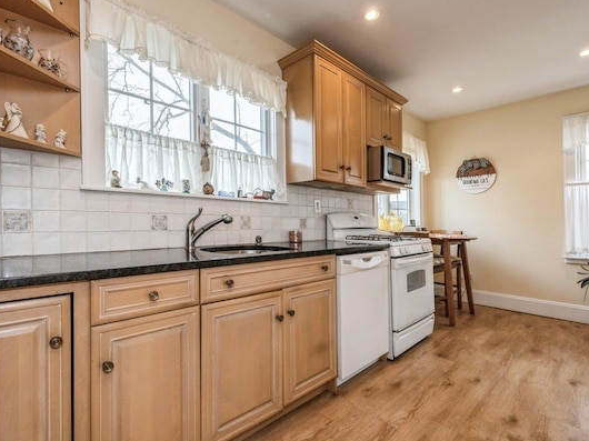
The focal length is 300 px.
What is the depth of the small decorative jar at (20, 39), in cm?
123.1
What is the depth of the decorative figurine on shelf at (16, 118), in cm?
123.2
